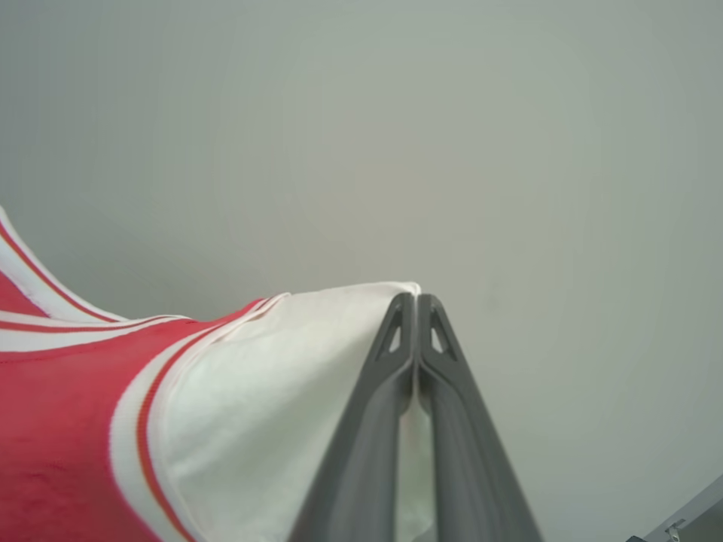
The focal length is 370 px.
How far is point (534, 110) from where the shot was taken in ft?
1.022

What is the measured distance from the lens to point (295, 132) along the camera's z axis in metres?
0.387

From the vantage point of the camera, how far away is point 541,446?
44.5 cm

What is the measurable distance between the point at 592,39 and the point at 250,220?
0.387 metres

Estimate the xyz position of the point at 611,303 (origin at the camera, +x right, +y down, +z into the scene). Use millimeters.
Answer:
(250, 33, 344)

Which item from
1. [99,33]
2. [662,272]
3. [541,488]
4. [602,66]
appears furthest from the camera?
[541,488]

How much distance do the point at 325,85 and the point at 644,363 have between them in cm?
43.3

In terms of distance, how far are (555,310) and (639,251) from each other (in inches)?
3.80

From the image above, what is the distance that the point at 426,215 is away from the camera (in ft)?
1.229

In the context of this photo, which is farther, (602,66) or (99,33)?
(99,33)

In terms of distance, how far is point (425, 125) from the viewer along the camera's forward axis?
13.59 inches

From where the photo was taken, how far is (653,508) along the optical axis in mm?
431

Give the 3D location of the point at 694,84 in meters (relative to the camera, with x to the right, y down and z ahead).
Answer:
(0.273, -0.154, 0.266)

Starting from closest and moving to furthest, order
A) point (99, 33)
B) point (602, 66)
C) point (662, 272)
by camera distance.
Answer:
point (602, 66) → point (662, 272) → point (99, 33)

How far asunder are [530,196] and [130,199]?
19.01 inches

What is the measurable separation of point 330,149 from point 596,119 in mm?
249

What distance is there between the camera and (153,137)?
17.73 inches

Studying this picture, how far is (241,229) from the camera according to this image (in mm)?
462

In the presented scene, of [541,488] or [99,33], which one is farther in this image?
[541,488]

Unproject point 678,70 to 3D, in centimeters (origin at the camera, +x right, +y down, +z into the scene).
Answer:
(25.9, -16.6, 26.7)

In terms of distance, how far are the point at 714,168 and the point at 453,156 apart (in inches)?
8.89

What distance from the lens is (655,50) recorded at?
0.269 metres

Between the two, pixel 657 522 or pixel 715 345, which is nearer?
pixel 715 345
